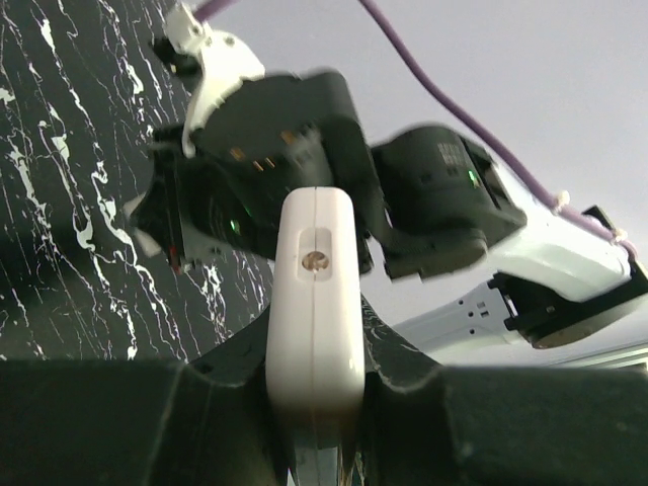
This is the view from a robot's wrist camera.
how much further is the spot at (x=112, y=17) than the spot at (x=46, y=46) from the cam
About 4.8 inches

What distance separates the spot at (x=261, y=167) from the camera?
About 6.5 inches

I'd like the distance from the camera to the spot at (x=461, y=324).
About 16.9 inches

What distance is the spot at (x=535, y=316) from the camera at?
About 14.9 inches

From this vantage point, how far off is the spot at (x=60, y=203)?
About 11.6 inches

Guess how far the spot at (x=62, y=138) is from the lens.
About 12.5 inches

